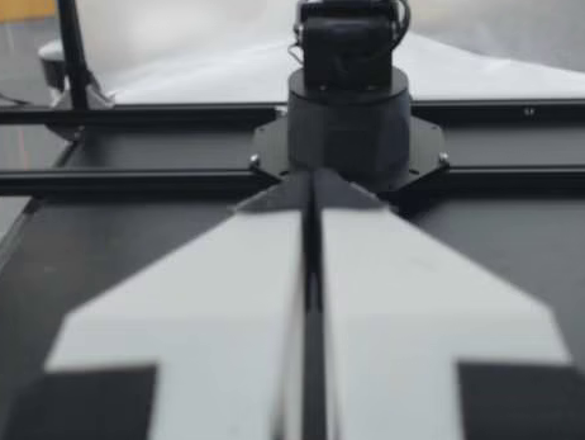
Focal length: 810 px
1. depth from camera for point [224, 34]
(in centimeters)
Roughly 108.5 centimeters
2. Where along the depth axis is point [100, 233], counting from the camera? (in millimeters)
Roughly 661 millimeters
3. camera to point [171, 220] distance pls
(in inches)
Roughly 26.7 inches
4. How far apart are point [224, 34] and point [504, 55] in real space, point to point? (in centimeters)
Roughly 39.4 centimeters
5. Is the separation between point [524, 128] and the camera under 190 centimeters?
Yes
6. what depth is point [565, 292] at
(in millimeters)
Roughly 592 millimeters
